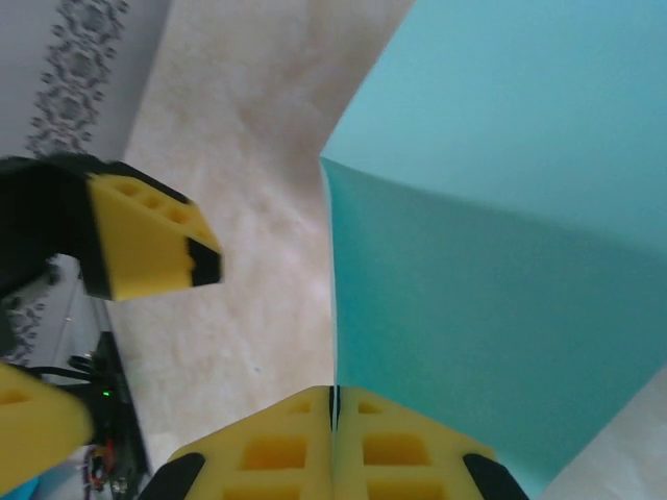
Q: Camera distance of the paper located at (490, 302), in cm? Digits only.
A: 15.5
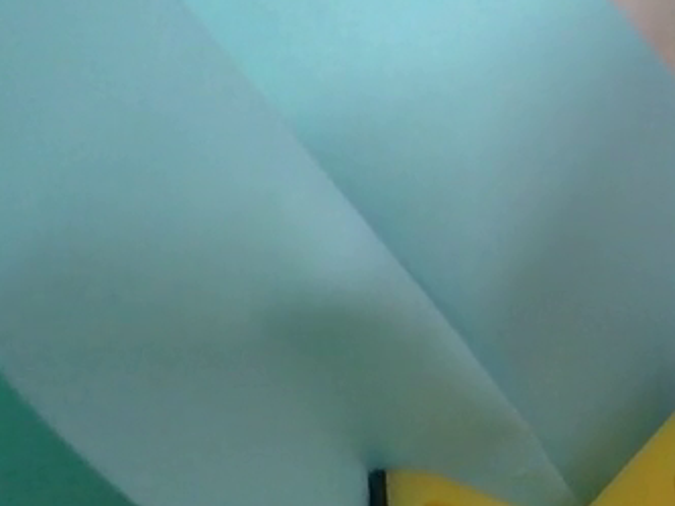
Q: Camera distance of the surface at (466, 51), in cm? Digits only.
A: 9.1
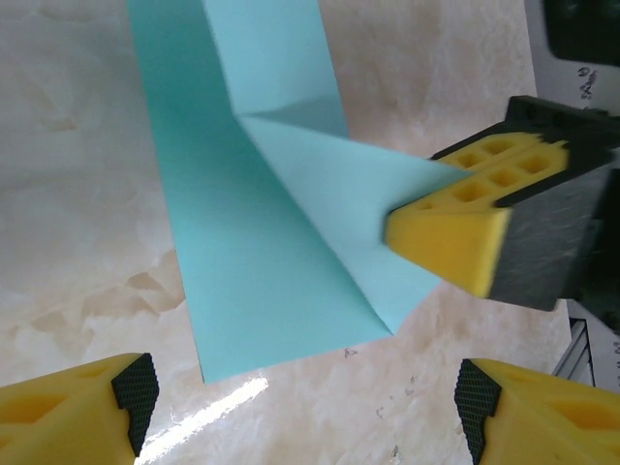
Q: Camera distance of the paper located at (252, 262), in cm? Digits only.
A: 20.4
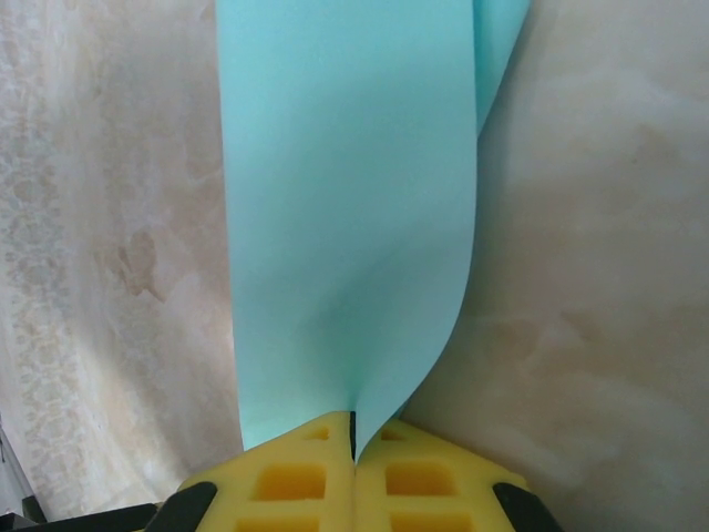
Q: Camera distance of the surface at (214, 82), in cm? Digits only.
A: 12.0
